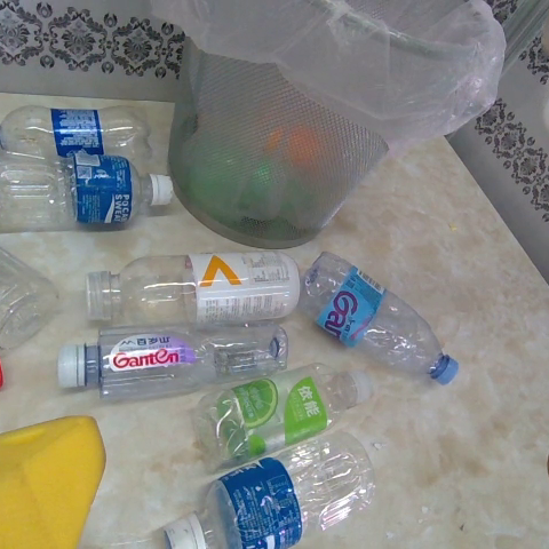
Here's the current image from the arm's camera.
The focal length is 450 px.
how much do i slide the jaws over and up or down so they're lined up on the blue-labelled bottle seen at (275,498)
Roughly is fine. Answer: Left 36 mm / down 211 mm.
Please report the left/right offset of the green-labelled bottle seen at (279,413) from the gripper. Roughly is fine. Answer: Left 37 mm.
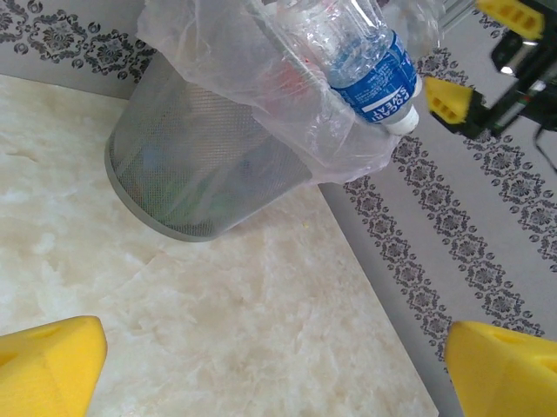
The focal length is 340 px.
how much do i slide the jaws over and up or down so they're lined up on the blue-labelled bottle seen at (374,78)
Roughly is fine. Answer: Right 77 mm / up 48 mm.
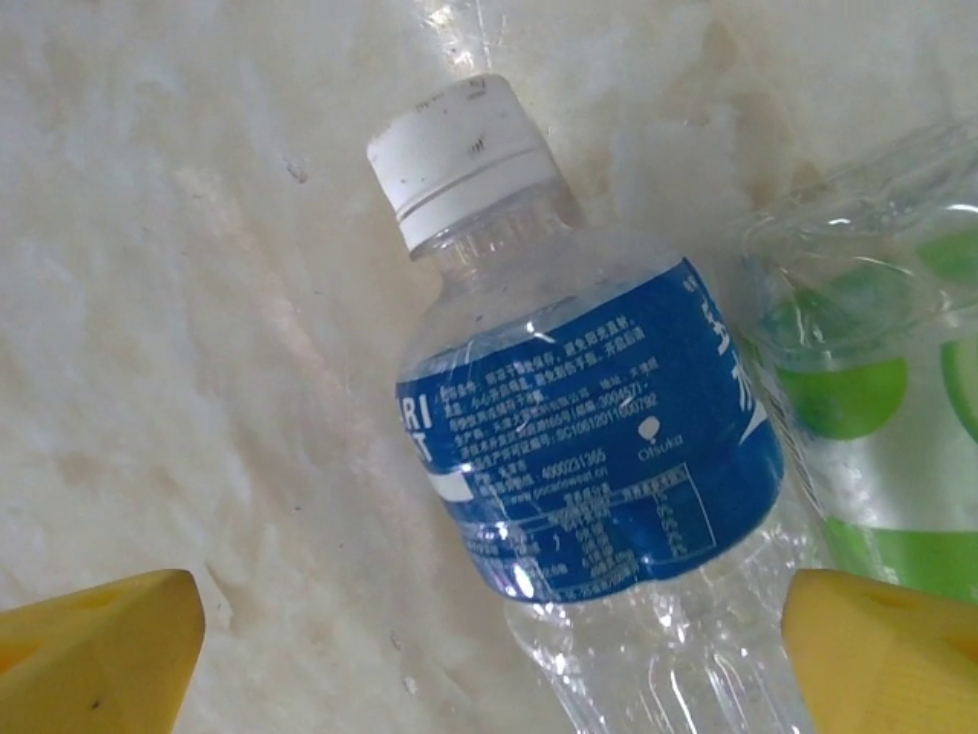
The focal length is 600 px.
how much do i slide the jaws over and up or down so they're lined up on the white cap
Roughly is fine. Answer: Left 5 mm / up 62 mm.
